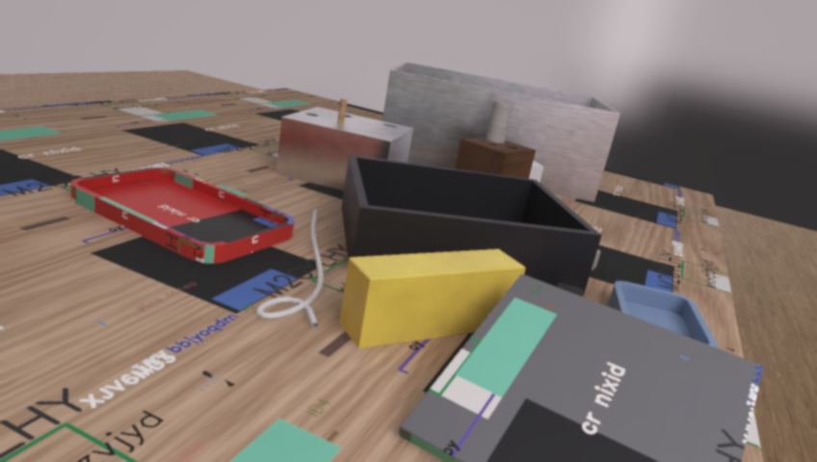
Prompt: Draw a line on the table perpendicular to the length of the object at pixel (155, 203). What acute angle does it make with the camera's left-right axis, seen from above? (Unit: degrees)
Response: 63°

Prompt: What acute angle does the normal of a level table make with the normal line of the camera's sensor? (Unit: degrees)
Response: 70°

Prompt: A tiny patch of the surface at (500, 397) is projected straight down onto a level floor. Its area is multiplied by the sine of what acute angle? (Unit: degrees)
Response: 72°

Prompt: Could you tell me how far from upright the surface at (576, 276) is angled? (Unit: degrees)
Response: 0°

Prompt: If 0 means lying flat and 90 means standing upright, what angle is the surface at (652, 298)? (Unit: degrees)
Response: 90°

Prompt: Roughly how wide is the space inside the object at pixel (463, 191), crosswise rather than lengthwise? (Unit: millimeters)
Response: 145 millimeters

